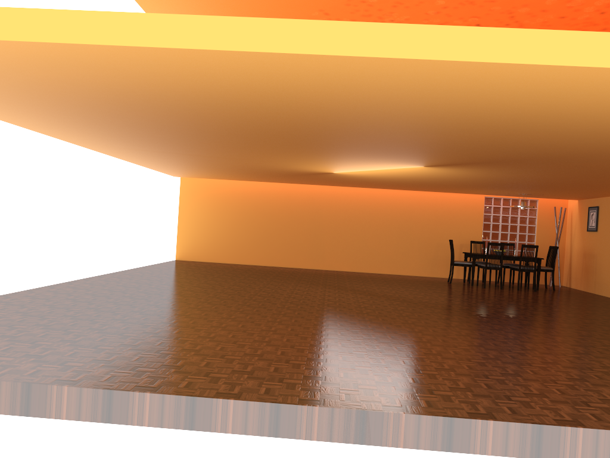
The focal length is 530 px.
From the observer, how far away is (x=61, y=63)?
301cm

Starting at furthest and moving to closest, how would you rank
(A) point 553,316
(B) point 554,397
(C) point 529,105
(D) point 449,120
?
1. (A) point 553,316
2. (D) point 449,120
3. (C) point 529,105
4. (B) point 554,397

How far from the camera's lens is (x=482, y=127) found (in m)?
4.06

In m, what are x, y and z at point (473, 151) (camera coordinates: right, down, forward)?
(1.66, -0.76, 5.22)

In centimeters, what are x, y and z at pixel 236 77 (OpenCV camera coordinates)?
(-40, -88, 307)

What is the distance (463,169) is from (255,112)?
357 cm

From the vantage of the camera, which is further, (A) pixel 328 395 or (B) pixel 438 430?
(A) pixel 328 395

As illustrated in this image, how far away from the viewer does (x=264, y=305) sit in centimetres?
571

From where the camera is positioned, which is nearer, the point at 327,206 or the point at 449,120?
the point at 449,120

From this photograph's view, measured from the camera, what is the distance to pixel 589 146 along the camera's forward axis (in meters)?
4.55

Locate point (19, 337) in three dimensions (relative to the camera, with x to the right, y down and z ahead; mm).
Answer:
(-1938, 738, 3584)

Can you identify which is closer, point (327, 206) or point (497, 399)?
point (497, 399)

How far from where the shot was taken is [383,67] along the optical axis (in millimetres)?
2709

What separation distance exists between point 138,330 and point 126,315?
64 cm

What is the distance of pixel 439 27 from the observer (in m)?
2.55

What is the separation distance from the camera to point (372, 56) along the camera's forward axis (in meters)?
2.56

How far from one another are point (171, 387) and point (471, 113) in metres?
2.58

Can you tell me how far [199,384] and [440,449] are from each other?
49.9 inches

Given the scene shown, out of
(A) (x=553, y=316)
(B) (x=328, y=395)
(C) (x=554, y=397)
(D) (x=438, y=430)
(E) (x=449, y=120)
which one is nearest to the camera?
(D) (x=438, y=430)

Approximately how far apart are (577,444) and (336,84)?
88.7 inches

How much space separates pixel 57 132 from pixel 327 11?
4.51m

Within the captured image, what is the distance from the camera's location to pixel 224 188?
436 inches

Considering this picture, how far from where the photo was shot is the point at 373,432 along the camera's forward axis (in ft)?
8.42
